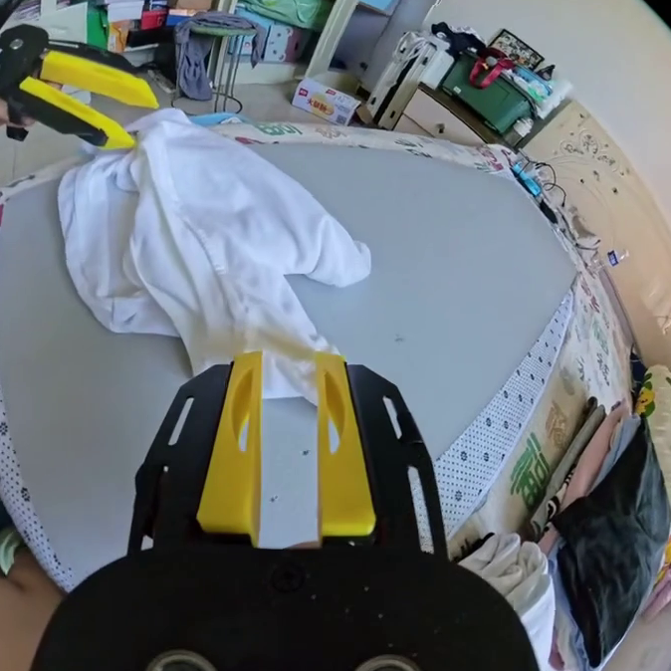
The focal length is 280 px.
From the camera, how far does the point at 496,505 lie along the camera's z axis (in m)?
0.426

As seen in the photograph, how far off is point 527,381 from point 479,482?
0.302 m

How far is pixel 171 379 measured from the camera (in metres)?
0.286

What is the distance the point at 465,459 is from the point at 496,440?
0.099 metres

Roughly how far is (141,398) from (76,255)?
23.9cm

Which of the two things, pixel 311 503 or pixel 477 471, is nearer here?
pixel 311 503

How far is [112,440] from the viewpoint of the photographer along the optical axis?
9.07 inches

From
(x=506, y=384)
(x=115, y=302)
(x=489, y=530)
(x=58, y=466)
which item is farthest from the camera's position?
(x=506, y=384)

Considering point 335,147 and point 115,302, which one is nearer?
point 115,302

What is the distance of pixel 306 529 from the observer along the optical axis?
0.281m

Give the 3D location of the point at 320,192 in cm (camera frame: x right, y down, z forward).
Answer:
(-2.4, -28.3, 52.7)

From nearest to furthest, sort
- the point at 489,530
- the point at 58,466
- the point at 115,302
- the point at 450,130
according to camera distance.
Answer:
the point at 58,466 < the point at 115,302 < the point at 489,530 < the point at 450,130

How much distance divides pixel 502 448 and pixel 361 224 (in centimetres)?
50.4

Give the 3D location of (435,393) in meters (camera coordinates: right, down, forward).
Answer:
(0.163, 0.090, 0.441)

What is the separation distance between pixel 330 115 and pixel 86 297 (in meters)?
2.698

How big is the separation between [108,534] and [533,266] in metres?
1.292

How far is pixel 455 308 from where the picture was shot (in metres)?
0.555

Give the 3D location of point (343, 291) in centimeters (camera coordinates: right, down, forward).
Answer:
(1.4, -6.9, 44.3)

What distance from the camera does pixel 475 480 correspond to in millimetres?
413

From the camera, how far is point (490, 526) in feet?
1.315

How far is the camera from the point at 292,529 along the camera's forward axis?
27.5 centimetres

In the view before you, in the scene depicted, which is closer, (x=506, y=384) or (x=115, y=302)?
(x=115, y=302)

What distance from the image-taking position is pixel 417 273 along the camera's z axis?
544 mm
